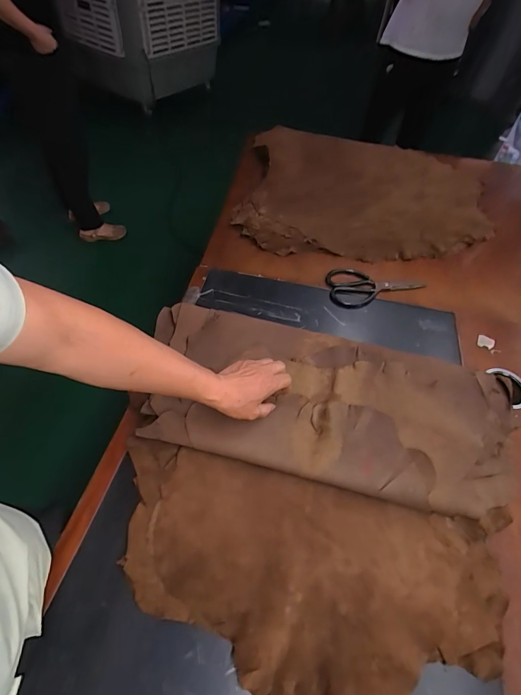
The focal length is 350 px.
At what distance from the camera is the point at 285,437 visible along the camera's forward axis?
1.857 feet

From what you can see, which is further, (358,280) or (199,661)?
(358,280)

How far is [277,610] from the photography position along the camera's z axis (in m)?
0.447

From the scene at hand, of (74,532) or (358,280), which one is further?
(358,280)

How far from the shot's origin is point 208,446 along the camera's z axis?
55.3 centimetres

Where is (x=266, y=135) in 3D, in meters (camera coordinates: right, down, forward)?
(0.022, -0.764, 1.279)

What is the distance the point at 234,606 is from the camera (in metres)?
0.459

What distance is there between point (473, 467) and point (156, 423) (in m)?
0.513

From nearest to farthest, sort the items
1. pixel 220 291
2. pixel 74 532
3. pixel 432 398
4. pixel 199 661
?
1. pixel 199 661
2. pixel 74 532
3. pixel 432 398
4. pixel 220 291

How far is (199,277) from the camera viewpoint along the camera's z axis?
0.851m

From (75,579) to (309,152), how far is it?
131.2 cm

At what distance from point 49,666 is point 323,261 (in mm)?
885

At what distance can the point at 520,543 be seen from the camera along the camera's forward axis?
21.22 inches

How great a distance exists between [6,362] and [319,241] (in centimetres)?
79.8

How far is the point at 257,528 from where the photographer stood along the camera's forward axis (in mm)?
503

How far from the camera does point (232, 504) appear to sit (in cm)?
52.6

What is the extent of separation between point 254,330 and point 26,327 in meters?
0.429

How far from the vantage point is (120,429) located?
0.593m

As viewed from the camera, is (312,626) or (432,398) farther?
(432,398)

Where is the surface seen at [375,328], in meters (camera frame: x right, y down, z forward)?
(0.257, -0.043, 0.796)

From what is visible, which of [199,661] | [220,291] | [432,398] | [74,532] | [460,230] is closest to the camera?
[199,661]

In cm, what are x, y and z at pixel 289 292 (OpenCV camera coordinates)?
(6.7, -13.0, 83.5)

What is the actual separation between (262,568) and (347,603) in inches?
4.73
